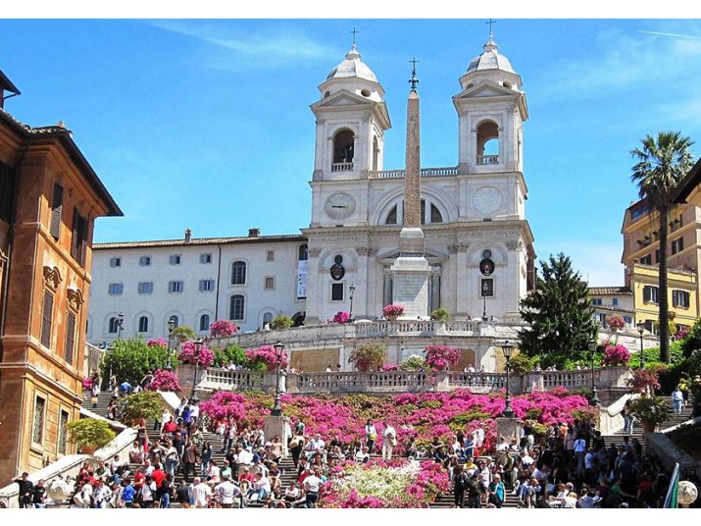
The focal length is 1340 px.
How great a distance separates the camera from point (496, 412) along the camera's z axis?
158 ft

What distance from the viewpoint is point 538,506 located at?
99.7 feet

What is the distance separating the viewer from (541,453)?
39.0 metres

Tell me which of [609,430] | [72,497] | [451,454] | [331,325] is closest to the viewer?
[72,497]

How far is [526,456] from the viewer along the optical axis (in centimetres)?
3720

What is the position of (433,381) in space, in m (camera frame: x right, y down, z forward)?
(3.36, 4.76, 53.81)

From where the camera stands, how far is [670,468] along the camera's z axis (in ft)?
116

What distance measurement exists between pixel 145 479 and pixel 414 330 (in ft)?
136

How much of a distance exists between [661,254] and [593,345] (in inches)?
665

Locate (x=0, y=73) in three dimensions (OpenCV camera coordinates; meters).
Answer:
(-10.15, -5.50, 39.04)

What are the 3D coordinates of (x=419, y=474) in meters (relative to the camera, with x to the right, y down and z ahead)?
(1.85, 5.70, 36.03)

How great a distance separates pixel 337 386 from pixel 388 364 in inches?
638

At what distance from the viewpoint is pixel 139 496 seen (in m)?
31.1

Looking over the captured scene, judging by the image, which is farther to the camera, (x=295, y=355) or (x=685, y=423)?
(x=295, y=355)

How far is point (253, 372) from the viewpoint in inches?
2207

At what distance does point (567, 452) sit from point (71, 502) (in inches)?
558

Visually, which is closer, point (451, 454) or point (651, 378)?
point (451, 454)

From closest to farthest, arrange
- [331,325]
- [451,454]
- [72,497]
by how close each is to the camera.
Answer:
[72,497], [451,454], [331,325]

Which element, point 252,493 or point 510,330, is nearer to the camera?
point 252,493

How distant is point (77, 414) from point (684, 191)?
19.4 m

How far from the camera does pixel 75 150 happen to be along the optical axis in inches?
1421

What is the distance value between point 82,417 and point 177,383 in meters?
12.0

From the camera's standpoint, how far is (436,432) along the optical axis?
4575cm
